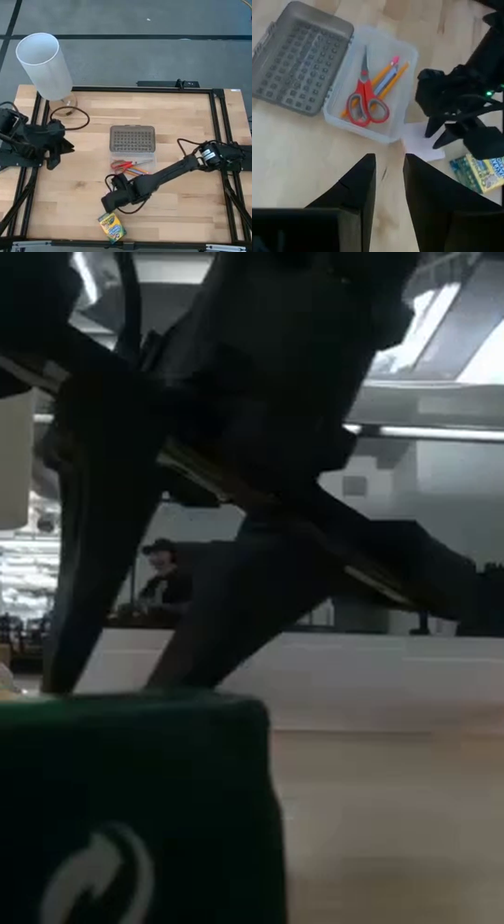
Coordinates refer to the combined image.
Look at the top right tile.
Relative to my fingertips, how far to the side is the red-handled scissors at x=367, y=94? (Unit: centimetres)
Left by 1.2cm

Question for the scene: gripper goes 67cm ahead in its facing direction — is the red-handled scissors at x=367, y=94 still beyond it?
Nope

